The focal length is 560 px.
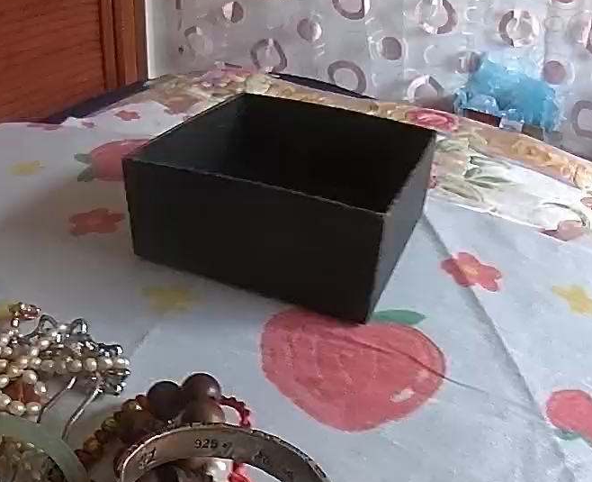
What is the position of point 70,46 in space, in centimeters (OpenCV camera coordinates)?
(-51.7, -49.5, 121.3)

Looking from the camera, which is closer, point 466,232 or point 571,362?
point 571,362

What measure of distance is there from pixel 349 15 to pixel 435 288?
1.972m

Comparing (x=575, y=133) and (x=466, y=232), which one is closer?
(x=466, y=232)

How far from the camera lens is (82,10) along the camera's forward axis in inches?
47.97

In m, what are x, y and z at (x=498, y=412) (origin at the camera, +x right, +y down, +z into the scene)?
(0.085, 0.065, 0.209)

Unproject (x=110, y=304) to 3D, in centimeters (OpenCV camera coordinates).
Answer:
(-8.7, 2.8, 24.8)

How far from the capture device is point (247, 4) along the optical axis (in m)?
2.130

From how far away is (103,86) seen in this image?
4.503 ft

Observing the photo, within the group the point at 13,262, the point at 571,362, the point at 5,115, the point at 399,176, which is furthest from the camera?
the point at 5,115

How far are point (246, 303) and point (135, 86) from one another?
1.250 metres

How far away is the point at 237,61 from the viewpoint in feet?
7.447

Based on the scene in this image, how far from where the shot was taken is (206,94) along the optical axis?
1352 mm

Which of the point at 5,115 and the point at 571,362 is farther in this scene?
the point at 5,115

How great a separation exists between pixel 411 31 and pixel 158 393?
81.06 inches

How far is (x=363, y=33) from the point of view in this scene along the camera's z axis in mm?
2043

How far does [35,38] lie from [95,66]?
235 millimetres

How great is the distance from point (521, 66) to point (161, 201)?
6.549 feet

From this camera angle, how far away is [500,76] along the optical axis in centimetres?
192.4

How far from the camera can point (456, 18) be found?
1.905 meters

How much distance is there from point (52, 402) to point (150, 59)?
7.957ft

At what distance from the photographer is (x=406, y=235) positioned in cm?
29.1

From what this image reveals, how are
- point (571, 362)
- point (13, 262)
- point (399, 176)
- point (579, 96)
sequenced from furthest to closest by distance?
1. point (579, 96)
2. point (399, 176)
3. point (13, 262)
4. point (571, 362)
